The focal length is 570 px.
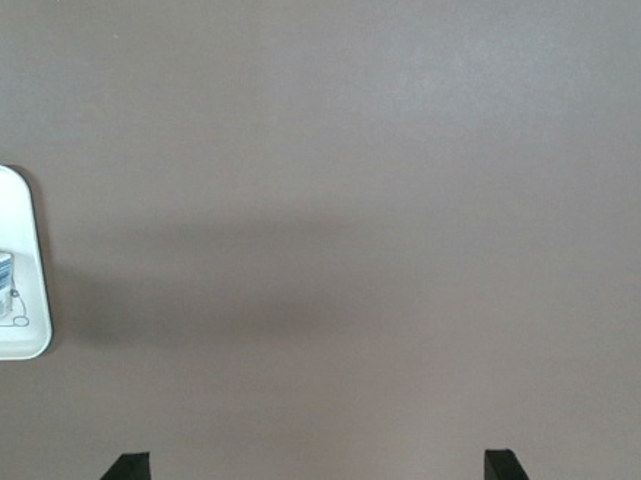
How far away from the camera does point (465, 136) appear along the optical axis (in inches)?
22.73

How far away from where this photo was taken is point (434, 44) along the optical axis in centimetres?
56.4

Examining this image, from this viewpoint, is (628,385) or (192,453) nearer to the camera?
(628,385)

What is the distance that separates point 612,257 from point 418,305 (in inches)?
8.42

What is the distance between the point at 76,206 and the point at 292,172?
240 mm

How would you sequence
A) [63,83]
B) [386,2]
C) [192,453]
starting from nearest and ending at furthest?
[386,2] → [63,83] → [192,453]

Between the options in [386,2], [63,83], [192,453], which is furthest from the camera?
[192,453]

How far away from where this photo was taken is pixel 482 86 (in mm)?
567

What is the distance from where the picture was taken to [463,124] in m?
0.575

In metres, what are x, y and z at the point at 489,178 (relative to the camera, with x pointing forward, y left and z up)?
(0.583, -0.177, 0.064)

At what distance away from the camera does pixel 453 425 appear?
63.5 centimetres

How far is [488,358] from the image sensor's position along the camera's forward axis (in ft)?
2.025

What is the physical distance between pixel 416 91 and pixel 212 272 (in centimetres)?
29.1

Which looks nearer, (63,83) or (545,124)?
(545,124)

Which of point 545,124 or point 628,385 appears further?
point 628,385

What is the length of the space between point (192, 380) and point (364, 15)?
1.441 ft

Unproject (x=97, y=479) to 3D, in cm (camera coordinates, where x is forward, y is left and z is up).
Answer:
(69.0, 27.0, -29.0)

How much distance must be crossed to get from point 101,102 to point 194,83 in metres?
0.102

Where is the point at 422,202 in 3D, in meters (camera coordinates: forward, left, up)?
(0.593, -0.108, 0.040)

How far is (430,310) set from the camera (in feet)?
2.013

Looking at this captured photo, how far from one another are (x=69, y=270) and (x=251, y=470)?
1.023ft

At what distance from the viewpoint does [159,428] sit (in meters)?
0.669

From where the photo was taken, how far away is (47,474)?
27.36 inches
